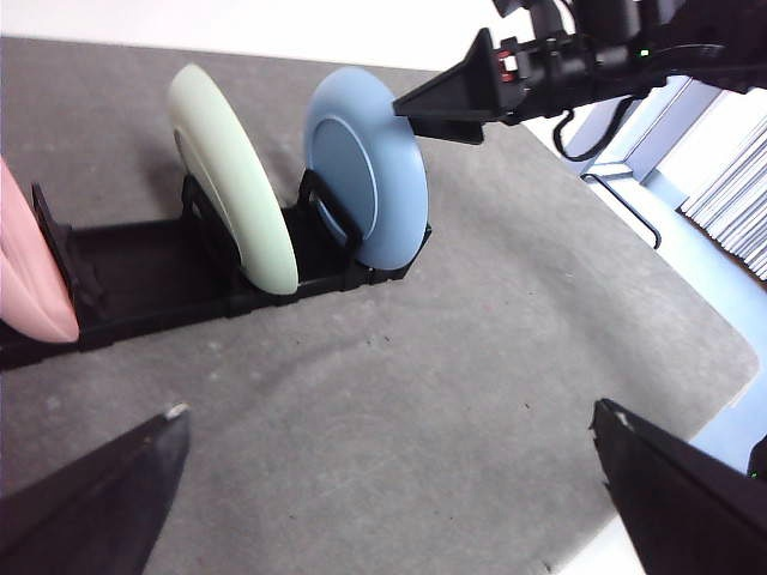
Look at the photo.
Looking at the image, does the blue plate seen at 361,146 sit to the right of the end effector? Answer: Nope.
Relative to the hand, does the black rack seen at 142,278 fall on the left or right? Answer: Left.
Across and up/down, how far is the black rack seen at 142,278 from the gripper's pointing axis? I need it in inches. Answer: 8.7in left / 3.5in down.
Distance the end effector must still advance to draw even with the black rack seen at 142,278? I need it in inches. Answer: About 13.7in.
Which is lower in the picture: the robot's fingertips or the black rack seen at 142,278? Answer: The robot's fingertips.
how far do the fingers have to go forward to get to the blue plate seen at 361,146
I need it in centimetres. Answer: About 38.4cm.
